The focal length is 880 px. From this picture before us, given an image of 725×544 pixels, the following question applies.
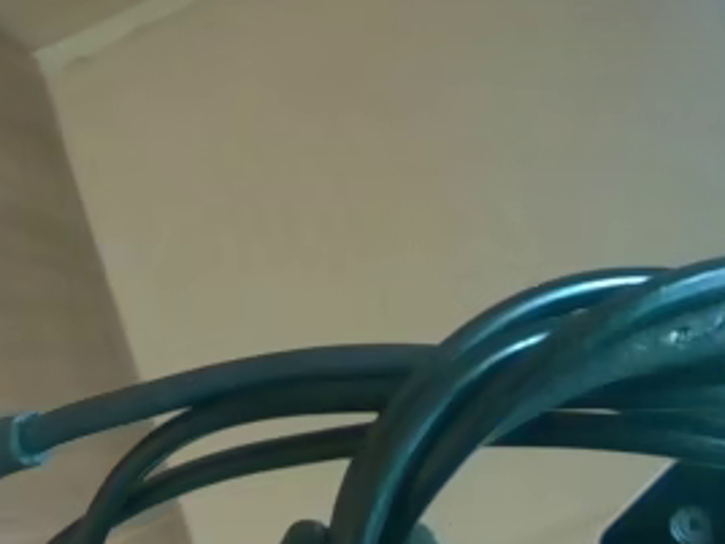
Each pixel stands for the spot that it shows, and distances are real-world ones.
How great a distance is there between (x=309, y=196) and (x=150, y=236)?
0.569 feet

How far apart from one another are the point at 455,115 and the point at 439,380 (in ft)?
2.543

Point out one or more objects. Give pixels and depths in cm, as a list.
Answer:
- beige panel (393, 120): 85.7 cm

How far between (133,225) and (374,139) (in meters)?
0.265

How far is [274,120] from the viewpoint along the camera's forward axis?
2.901ft

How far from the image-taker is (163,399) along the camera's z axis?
0.101 metres

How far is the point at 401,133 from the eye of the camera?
85.4cm

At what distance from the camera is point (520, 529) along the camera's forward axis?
0.780 m

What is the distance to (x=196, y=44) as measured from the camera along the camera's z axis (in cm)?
91.0

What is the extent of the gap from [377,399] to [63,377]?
70.2 centimetres

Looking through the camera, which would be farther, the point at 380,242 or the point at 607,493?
the point at 380,242

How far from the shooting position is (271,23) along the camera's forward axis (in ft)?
2.931

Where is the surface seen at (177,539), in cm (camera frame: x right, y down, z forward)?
(-17.5, 25.2, 83.0)

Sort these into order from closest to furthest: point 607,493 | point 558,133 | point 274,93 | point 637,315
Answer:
point 637,315 < point 607,493 < point 558,133 < point 274,93

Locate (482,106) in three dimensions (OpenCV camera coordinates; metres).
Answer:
(0.115, -0.159, 0.840)

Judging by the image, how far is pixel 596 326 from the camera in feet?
0.295

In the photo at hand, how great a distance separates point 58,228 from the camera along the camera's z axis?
846 mm

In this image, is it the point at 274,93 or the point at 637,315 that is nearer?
the point at 637,315
